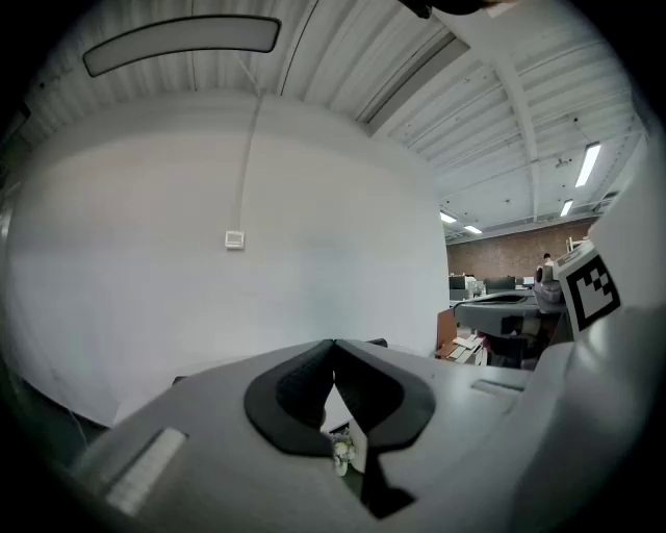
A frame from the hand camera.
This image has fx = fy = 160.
depth from camera for point (279, 201)
No need to be exact. Say it as you would aloud. Answer: Eight hundred eleven millimetres
Point (306, 125) from point (279, 201), distance? No need to be exact. Say it as you would aloud. Answer: Seven hundred three millimetres
Find the distance between point (469, 244) and the camera. No need to be exact. Say it as you would aloud. Answer: Four thousand three hundred seventy-one millimetres
What's the front-to-back distance from point (273, 302) to point (359, 204), relative to the camera? No need to be exact. Say it as you would aloud. Answer: Two hundred ninety-one millimetres
Estimate depth: point (434, 274). No need to be exact. Say it as you would aloud. Answer: One thousand three hundred fifty-six millimetres
Between point (273, 302) and point (441, 310), what's the distance? No need to be exact. Say it as you would aloud. Answer: One thousand five hundred seventy-four millimetres
